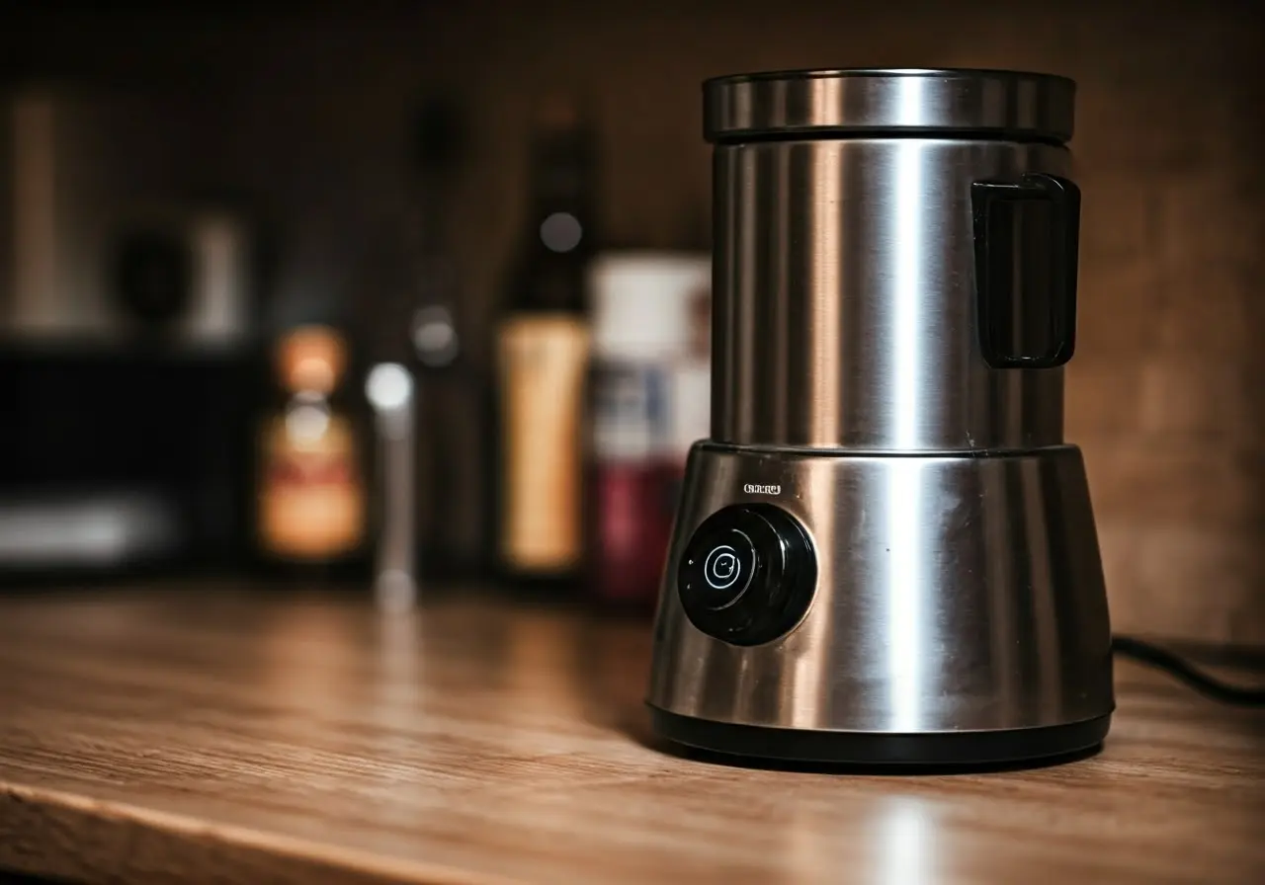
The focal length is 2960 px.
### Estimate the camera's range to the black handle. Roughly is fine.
966 millimeters.

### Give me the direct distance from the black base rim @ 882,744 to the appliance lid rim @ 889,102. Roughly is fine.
207 millimeters.

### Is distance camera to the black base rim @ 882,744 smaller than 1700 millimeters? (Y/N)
Y.

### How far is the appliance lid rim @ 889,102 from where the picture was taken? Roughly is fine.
954 millimeters.

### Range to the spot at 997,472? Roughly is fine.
962 millimeters.

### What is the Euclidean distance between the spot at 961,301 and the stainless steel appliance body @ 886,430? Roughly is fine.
48 millimeters.

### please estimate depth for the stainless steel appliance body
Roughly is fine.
956 millimeters.

